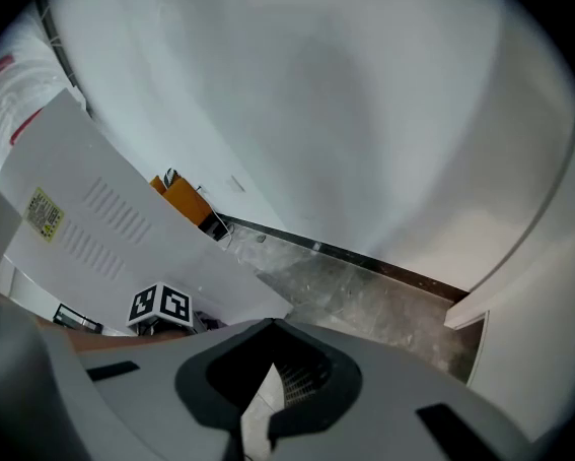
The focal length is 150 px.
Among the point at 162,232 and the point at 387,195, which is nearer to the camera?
the point at 162,232

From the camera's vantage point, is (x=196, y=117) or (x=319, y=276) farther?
(x=319, y=276)

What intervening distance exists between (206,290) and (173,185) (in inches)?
44.55

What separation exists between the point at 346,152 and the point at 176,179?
4.342 feet

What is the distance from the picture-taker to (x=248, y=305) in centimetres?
38.9

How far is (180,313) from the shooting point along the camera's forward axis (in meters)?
0.176

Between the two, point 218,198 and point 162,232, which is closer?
point 162,232

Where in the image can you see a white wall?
(360, 105)

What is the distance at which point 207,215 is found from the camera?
4.160ft

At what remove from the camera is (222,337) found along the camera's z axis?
0.227 feet

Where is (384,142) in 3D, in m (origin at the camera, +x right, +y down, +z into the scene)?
(0.156, -0.142, 0.210)

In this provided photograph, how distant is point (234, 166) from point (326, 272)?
1.814ft

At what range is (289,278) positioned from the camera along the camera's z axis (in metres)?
0.682

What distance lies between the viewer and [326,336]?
2.95 inches

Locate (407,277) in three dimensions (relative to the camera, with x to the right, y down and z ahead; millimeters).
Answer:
(394, 146, 420)

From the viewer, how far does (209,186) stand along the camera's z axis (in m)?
0.862

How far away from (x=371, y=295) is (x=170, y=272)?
1.944 feet

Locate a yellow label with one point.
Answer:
(44, 214)

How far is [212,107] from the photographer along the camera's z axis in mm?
333
